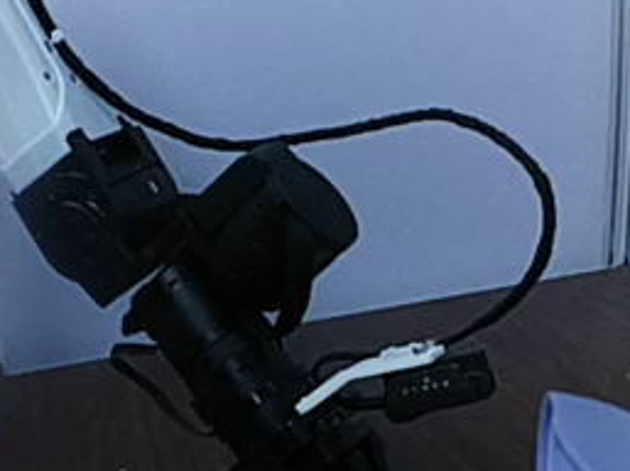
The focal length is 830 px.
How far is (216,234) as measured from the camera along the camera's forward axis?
41.3 centimetres

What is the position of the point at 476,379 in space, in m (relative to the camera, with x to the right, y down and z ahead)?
(0.077, 0.068, 0.386)

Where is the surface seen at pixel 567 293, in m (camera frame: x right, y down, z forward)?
(0.265, 0.059, 0.845)

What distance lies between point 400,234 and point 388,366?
19.10 inches

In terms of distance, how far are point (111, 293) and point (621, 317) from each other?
1.771 ft

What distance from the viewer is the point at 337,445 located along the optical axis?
39.2cm

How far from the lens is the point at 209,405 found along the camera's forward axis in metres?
0.420

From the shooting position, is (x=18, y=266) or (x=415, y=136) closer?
(x=18, y=266)

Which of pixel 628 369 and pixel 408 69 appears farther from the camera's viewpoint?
pixel 408 69

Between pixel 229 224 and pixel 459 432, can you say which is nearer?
pixel 229 224

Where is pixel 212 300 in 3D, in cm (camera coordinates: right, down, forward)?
(-5.2, 3.3, 42.1)

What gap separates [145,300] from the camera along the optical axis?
42.7 centimetres

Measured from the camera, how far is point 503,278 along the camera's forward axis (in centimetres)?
92.4

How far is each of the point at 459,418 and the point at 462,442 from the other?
0.035 m

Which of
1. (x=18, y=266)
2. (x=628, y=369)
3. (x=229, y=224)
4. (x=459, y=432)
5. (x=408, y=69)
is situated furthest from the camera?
(x=408, y=69)

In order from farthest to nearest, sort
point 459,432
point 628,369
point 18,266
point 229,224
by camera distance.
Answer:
1. point 18,266
2. point 628,369
3. point 459,432
4. point 229,224

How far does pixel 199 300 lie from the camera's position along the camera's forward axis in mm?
420

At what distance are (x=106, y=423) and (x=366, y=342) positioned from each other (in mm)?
255

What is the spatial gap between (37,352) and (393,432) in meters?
0.380

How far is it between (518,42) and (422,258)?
10.05 inches

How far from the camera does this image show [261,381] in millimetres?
411

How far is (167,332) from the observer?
0.423 m

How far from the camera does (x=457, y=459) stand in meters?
0.548
